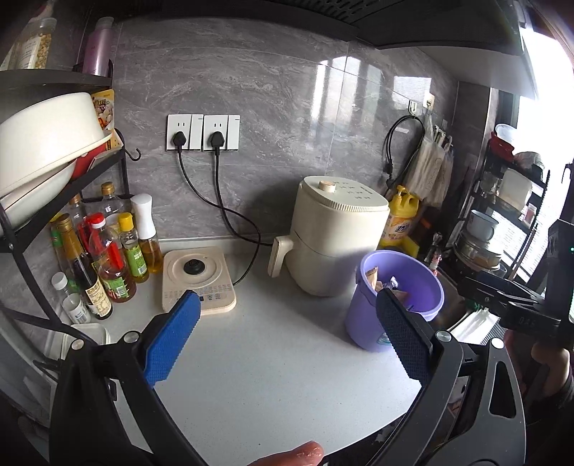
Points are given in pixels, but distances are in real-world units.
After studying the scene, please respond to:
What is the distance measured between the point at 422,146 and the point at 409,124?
9.1 cm

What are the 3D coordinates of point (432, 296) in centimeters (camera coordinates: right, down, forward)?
(30.8, 14.0, 37.6)

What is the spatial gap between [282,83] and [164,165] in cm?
34.8

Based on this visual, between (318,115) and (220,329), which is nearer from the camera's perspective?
(220,329)

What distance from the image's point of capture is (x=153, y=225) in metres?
0.47

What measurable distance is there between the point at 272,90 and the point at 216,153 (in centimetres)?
20.5

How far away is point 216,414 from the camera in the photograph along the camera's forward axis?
25.5cm

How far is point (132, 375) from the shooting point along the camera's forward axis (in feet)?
0.16

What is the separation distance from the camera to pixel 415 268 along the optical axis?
440mm

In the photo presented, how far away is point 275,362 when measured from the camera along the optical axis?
36.7cm

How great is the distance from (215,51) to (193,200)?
1.253 ft

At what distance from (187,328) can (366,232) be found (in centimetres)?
42.7

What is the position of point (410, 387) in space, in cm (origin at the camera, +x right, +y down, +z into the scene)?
(26.0, 32.8, 31.7)

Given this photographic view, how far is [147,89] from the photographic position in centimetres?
34.9

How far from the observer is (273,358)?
14.77 inches

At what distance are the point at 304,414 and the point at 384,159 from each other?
29.05 inches

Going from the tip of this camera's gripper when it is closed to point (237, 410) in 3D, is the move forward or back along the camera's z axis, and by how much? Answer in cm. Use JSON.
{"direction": "forward", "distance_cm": 13.8}

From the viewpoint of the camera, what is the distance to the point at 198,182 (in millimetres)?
515

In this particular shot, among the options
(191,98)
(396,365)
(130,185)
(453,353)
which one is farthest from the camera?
(130,185)

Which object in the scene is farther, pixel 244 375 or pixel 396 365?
pixel 396 365

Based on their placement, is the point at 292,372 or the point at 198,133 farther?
the point at 198,133

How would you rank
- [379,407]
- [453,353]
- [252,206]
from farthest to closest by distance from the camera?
[252,206] → [379,407] → [453,353]

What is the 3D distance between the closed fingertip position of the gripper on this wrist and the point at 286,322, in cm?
36.8

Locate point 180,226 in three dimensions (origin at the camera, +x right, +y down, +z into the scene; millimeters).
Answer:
(-289, -12, 558)

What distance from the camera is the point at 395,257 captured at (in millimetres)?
459

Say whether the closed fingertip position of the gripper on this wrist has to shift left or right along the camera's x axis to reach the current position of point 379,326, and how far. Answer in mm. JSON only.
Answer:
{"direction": "right", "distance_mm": 172}

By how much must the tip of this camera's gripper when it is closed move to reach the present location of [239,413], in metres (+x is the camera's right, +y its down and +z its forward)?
(-0.077, 0.269, 0.135)
